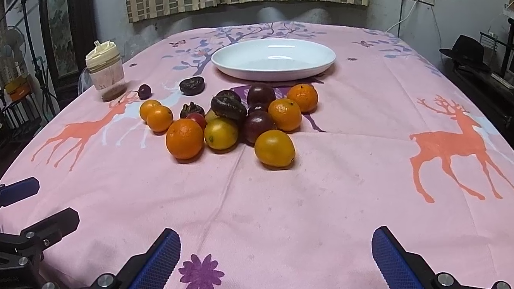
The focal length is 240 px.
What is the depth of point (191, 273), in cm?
14.9
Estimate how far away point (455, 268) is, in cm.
14.1
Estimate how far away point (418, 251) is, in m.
0.16
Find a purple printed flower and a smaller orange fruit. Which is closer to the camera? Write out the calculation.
Purple printed flower: pixel (201, 277), depth ≈ 14.7 cm
Smaller orange fruit: pixel (305, 95), depth ≈ 31.4 cm
Depths: 14.7 < 31.4
Closer to the camera: purple printed flower
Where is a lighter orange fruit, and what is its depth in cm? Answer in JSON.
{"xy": [150, 104], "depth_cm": 31.5}
